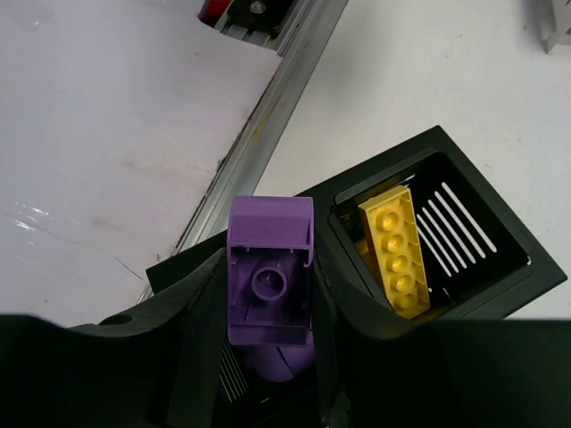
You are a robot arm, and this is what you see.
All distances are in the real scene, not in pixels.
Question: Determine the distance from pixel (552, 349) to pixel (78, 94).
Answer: Going straight from pixel (552, 349) to pixel (78, 94) covers 46.3 cm.

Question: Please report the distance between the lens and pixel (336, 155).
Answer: The camera sees pixel (336, 155) at a depth of 35.1 cm.

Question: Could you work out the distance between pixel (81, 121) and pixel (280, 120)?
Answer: Measured point to point, pixel (81, 121) and pixel (280, 120) are 21.5 cm apart.

